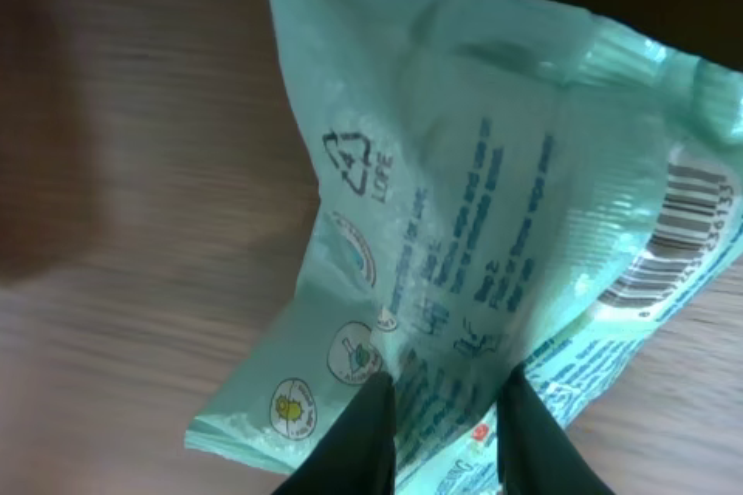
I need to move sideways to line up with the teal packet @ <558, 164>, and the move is 1.7 centimetres right.
